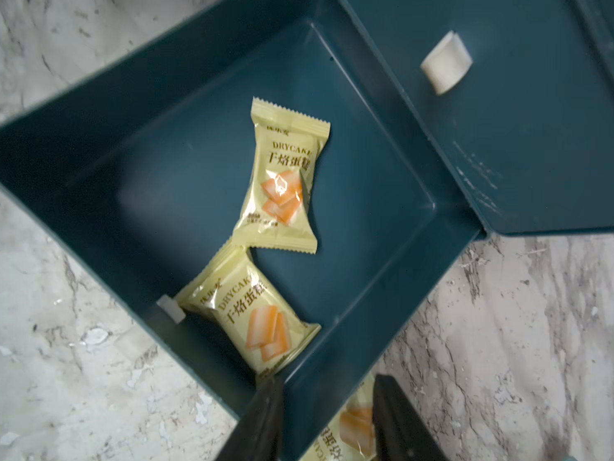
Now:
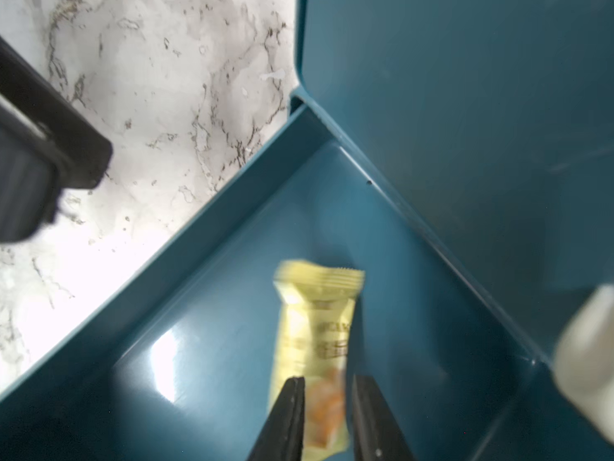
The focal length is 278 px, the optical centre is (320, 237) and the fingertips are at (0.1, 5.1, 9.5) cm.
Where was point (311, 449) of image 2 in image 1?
[273, 219]
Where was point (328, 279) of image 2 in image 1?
[298, 121]
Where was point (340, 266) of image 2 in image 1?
[309, 115]
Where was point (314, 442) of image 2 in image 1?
[276, 217]
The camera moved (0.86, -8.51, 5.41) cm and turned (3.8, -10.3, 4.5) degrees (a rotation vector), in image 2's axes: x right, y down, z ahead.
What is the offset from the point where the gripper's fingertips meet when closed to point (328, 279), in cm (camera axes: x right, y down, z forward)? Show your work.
In image 1: (298, 121)
Lens distortion: small, but non-square pixels can throw off triangulation
Estimated depth ≈ 13.7 cm
Right of the camera ≈ 0.4 cm
Down from the camera ≈ 1.9 cm
Offset = (right, down, depth) - fingertips = (0.4, 1.9, 13.7) - (0.1, 5.1, 9.5) = (0.3, -3.2, 4.2) cm
Would closing now pinch that exact spot? no
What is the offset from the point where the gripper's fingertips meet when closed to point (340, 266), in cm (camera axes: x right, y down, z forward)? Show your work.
In image 1: (309, 115)
Lens distortion: small, but non-square pixels can throw off triangulation
Estimated depth ≈ 16.0 cm
Right of the camera ≈ 1.2 cm
Down from the camera ≈ 1.5 cm
Offset = (right, down, depth) - fingertips = (1.2, 1.5, 16.0) - (0.1, 5.1, 9.5) = (1.1, -3.6, 6.5) cm
Would closing now pinch that exact spot? no
